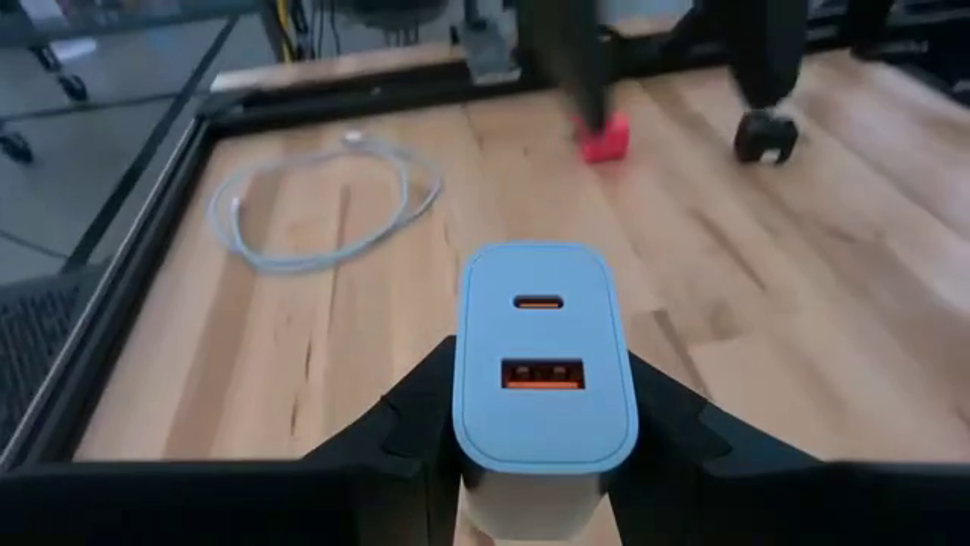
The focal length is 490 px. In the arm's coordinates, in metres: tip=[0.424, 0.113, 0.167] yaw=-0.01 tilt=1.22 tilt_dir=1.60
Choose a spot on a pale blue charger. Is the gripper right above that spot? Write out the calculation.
Pale blue charger: at (541, 357)
Where the gripper would land: (534, 364)
Gap right in the picture ~ 0.001 m
Gap up in the picture ~ -0.020 m
Picture right, in the arm's axes = (cos(yaw), sin(yaw)) = (cos(-0.01), sin(-0.01)) = (1.000, -0.010)
Picture up, in the arm's axes = (-sin(yaw), cos(yaw)) = (0.010, 1.000)
Move = gap right * picture right + gap up * picture up = 0.001 * (1.000, -0.010) + (-0.020) * (0.010, 1.000) = (0.001, -0.020) m
Goal = tip + move = (0.424, 0.113) + (0.001, -0.020) = (0.425, 0.093) m
Distance to move = sqrt(0.001**2 + (-0.020)**2) = 0.02002 m
Lined up (within 0.02 m)? 0.02002 >= 0.02, so no
